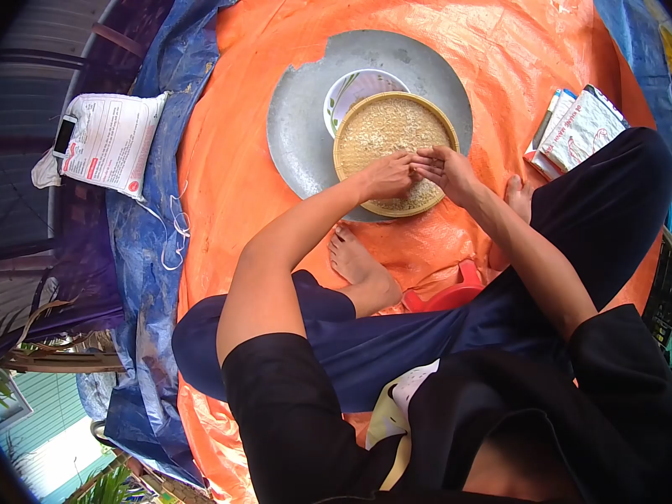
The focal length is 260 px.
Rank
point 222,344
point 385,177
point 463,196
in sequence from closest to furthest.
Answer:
point 222,344
point 463,196
point 385,177

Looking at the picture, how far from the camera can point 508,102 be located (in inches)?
17.46

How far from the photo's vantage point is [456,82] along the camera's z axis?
45.2cm

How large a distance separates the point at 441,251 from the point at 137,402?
5.184 ft

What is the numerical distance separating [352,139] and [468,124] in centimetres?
27.3

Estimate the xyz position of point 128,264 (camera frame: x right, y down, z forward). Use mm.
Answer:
(-882, 63, 832)

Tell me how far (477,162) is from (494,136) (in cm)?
8.9

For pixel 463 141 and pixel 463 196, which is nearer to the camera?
pixel 463 196

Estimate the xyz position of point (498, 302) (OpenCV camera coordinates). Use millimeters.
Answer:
(256, 83, 347)

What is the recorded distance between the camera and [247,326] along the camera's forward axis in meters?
0.213

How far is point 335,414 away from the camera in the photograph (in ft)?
0.551

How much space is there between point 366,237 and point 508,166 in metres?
0.411

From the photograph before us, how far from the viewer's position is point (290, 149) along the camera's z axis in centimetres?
61.1

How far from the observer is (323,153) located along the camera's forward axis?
2.026 feet

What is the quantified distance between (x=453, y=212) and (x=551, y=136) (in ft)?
1.074

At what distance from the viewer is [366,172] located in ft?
1.530

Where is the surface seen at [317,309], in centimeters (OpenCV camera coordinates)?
(-2.6, 8.3, 36.5)

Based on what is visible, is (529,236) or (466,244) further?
(466,244)

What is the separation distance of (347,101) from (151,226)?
82.2 cm

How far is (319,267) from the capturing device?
662mm

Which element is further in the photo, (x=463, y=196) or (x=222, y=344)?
(x=463, y=196)

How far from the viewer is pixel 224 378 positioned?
0.614 feet

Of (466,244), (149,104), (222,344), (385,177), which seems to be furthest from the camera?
(149,104)
